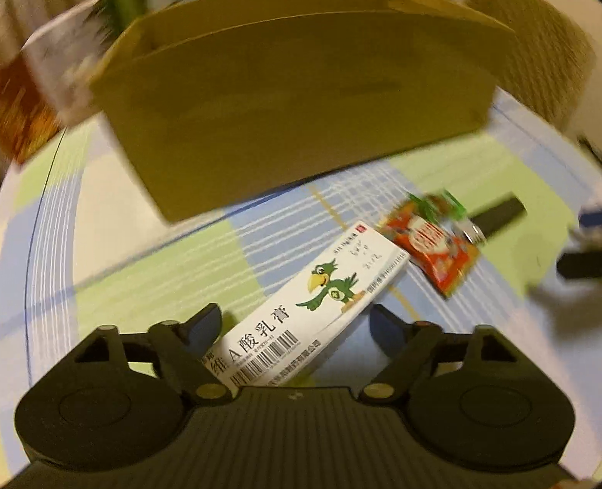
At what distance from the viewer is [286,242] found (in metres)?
0.196

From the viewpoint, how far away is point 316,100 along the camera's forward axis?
0.164m

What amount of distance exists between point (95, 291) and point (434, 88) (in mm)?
308

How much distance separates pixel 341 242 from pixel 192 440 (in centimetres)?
13.2

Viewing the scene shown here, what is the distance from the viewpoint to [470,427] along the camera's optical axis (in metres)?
0.043

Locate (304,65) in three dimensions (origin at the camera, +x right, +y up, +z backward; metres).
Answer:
(0.002, 0.101, -0.140)

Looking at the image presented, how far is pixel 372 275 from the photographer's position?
149 millimetres

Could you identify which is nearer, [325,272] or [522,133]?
[325,272]

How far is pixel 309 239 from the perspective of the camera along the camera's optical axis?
197mm

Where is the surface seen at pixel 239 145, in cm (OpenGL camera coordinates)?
(-3.9, 6.3, -17.1)

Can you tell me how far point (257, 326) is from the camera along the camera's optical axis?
13.7 cm

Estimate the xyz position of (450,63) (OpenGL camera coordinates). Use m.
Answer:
(0.115, 0.138, -0.166)

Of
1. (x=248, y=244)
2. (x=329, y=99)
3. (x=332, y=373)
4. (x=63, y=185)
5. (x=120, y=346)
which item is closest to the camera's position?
(x=120, y=346)

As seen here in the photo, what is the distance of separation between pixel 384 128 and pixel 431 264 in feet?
0.366

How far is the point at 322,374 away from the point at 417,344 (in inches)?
3.03

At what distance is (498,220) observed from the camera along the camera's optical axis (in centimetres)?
18.6

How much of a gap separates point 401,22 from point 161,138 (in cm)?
16.1

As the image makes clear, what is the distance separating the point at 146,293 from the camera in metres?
0.178

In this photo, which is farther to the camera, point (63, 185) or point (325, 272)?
point (63, 185)

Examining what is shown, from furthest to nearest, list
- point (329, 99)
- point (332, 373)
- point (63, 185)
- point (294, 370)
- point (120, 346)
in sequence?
point (63, 185) > point (329, 99) > point (332, 373) > point (294, 370) > point (120, 346)

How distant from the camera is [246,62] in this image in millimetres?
127

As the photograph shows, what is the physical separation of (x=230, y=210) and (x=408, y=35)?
180mm
